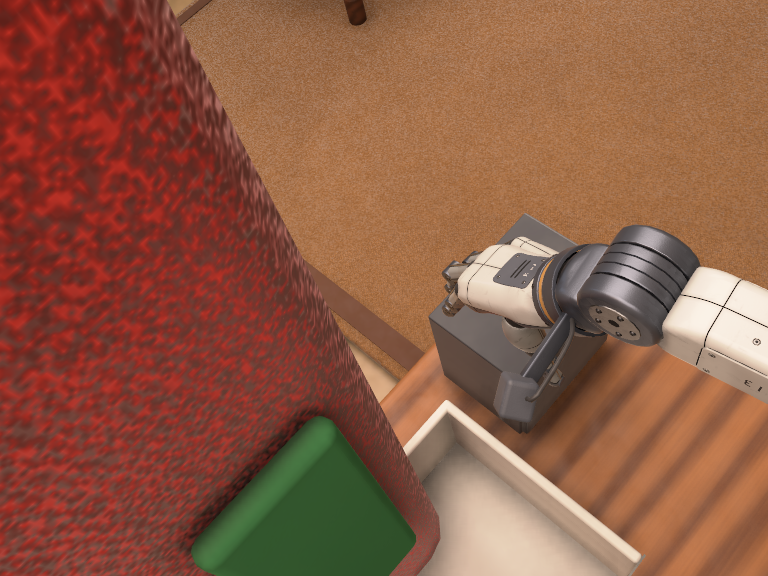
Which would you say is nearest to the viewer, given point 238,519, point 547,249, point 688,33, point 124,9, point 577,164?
point 124,9

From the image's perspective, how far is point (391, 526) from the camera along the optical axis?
562 mm

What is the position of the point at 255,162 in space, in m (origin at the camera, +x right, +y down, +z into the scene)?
(-0.385, -0.376, 2.166)

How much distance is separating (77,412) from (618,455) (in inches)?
30.17

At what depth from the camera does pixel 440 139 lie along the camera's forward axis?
208.4 cm

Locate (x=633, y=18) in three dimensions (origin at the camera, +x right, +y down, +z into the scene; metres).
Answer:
(0.751, -0.812, 2.178)

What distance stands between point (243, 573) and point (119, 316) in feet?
0.671

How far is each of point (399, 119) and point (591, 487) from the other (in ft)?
4.866

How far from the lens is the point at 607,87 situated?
206.8 cm

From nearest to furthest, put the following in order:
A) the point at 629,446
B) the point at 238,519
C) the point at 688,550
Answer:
the point at 238,519 → the point at 688,550 → the point at 629,446

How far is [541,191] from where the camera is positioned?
1.936 meters

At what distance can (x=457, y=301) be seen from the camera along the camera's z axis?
62.6 centimetres

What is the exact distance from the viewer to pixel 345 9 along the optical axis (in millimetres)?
2426

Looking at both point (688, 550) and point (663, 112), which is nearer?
point (688, 550)

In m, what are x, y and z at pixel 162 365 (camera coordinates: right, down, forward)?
(-0.087, 0.030, 0.283)

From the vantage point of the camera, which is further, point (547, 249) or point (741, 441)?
point (741, 441)

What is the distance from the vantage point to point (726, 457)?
2.858 ft

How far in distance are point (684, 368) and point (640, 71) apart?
139.7 centimetres

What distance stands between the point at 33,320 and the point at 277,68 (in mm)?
2254

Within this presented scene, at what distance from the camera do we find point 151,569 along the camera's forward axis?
0.368 meters

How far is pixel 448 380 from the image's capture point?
3.219 ft

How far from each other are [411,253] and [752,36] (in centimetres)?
117.2

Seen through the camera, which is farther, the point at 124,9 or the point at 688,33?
the point at 688,33
